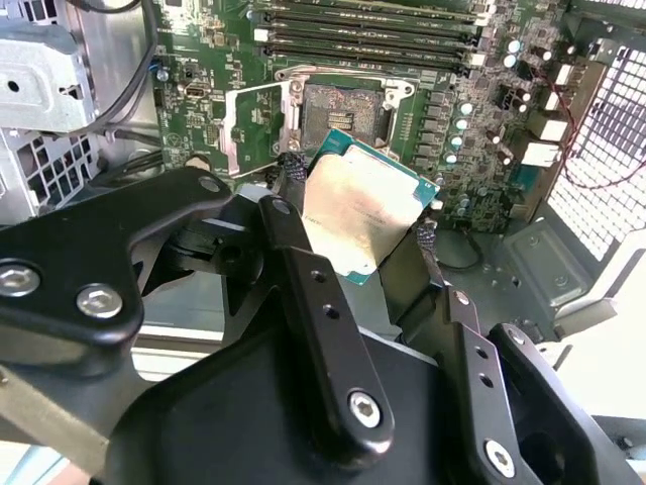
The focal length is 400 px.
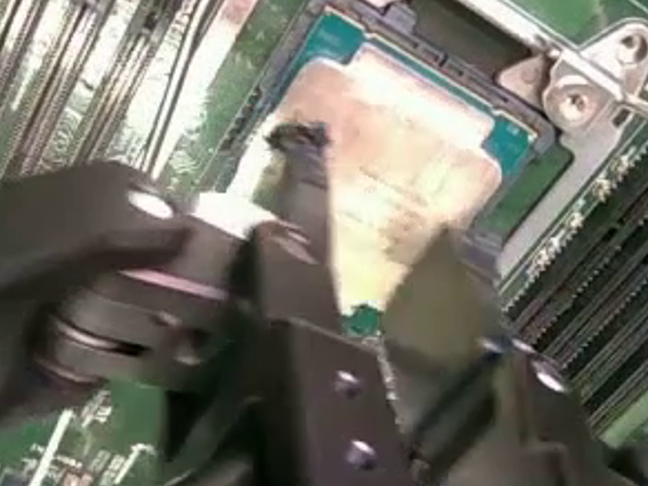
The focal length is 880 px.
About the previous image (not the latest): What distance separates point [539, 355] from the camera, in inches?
4.3 inches

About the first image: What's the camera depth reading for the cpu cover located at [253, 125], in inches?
12.4 inches

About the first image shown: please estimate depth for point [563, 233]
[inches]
11.0 inches

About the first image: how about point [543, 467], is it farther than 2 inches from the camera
Yes

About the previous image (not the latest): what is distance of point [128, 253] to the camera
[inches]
2.9 inches

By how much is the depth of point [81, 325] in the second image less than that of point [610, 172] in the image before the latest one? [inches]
5.5 inches

